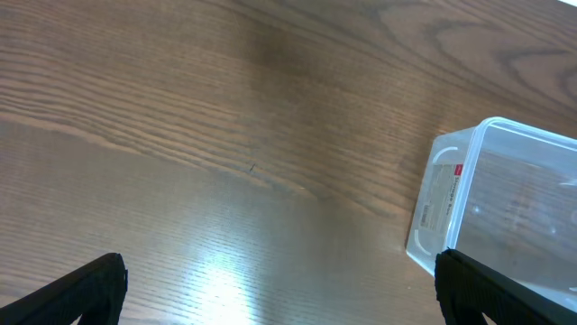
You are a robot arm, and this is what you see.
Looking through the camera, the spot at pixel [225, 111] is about 357 millimetres away.
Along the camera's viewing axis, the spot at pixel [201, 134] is 354 millimetres out.
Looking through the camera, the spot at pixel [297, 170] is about 366 millimetres away.
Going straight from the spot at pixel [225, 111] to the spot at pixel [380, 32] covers 224 millimetres.
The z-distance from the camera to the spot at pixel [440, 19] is 387 millimetres.
